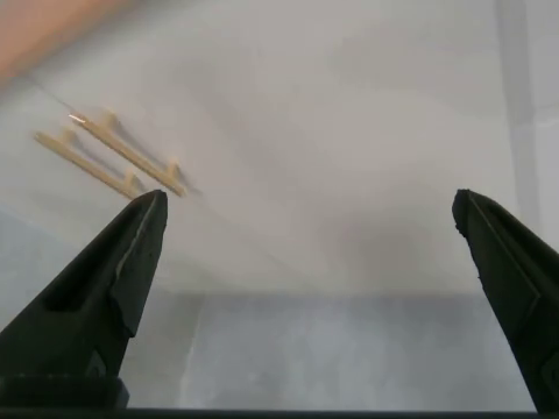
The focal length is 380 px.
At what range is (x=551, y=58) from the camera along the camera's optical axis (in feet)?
0.829

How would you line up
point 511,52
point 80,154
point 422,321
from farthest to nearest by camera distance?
point 422,321, point 80,154, point 511,52

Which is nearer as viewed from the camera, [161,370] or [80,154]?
[80,154]

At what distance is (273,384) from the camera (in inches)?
36.30

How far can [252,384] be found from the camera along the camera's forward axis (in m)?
0.954

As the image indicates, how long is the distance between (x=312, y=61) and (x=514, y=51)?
139mm

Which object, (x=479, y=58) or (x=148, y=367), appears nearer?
(x=479, y=58)

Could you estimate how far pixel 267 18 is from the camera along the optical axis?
0.265 m

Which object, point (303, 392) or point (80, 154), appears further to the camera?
point (303, 392)

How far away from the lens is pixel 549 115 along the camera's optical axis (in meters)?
0.293

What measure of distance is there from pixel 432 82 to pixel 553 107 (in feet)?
0.313

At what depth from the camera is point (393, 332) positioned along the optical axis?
0.824 metres

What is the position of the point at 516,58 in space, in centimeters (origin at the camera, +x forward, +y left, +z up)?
(25.8, -16.4, 10.4)

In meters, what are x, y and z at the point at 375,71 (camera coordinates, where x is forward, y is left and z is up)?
(0.288, -0.073, 0.105)

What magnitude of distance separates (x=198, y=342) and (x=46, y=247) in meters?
0.489

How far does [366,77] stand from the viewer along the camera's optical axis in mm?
295

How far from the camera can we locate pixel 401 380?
773 millimetres

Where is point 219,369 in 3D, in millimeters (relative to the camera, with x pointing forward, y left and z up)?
(1025, 160, -431)

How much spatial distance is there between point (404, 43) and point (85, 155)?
1.281ft

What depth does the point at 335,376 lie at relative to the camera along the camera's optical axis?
0.848 m

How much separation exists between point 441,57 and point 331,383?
0.765 meters

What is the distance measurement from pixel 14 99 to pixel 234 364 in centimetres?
81.7

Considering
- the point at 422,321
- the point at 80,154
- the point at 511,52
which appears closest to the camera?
the point at 511,52
